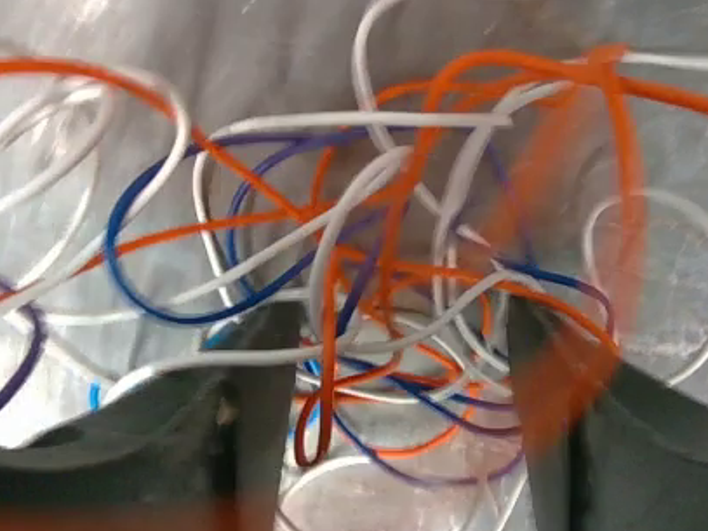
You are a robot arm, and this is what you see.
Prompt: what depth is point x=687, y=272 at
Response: 15.7 centimeters

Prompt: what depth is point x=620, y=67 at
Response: 13.4 centimeters

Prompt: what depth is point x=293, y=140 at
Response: 14.1 centimeters

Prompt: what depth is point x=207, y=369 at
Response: 10.2 centimeters

